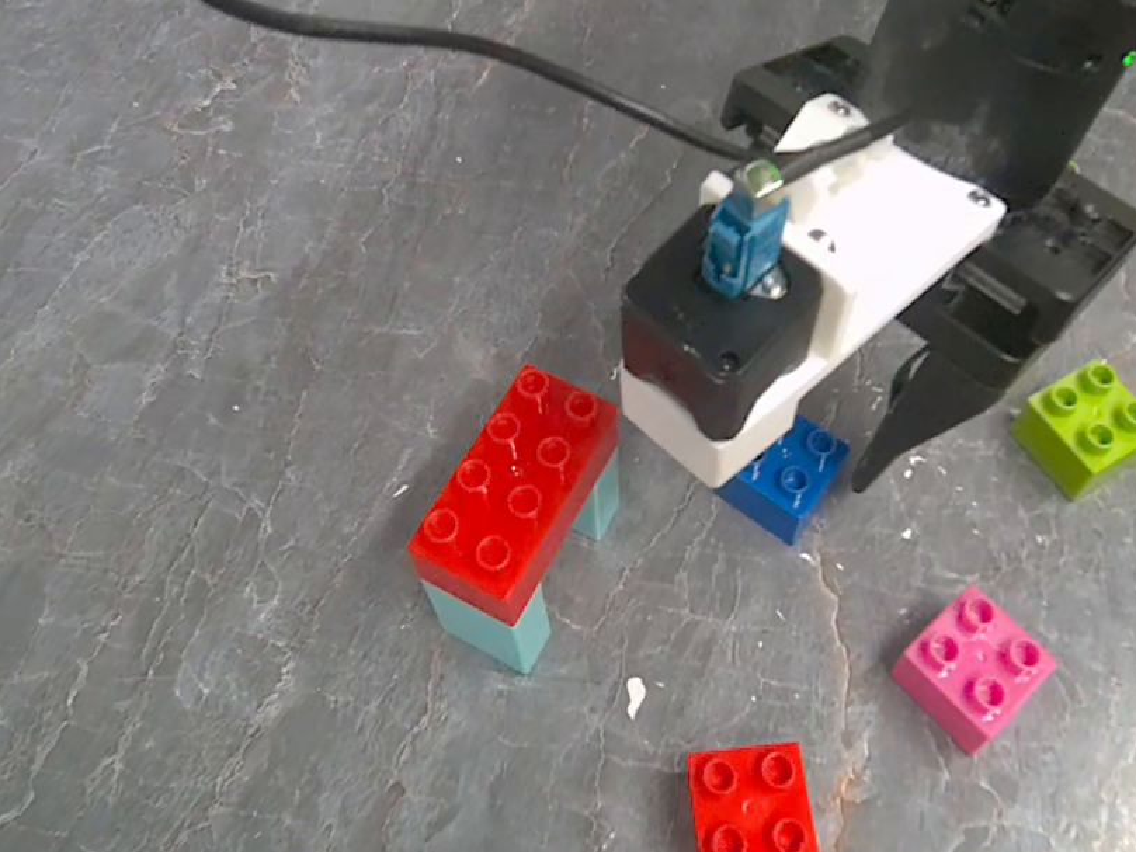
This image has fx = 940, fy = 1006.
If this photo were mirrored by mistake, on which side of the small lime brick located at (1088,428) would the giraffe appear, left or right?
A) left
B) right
B)
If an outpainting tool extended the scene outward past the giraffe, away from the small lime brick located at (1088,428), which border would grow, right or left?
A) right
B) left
B)
